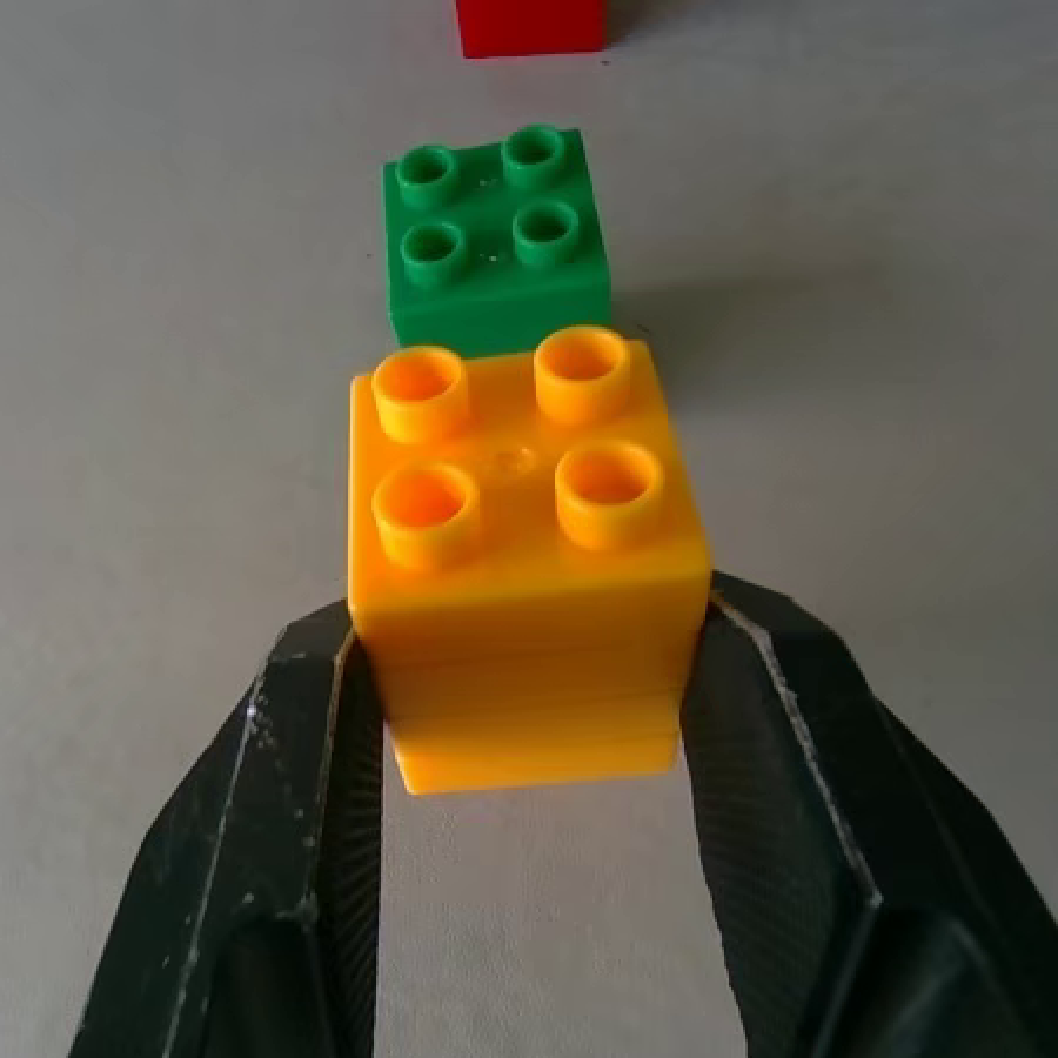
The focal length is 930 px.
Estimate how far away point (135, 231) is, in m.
0.200
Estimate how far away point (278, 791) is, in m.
0.066
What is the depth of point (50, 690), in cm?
15.3
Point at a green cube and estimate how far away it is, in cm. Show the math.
Location: (494, 236)
Endpoints: (386, 265), (598, 225)
Span in pixels = √((598 − 386)² + (265 − 225)²) = 216 px
Real span ≈ 3.0 cm
Depth = focal length × real span ÷ span in pixels = 930 × 3.0 ÷ 216 = 12.9 cm
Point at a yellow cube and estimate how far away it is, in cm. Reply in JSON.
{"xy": [525, 553], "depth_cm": 8.5}
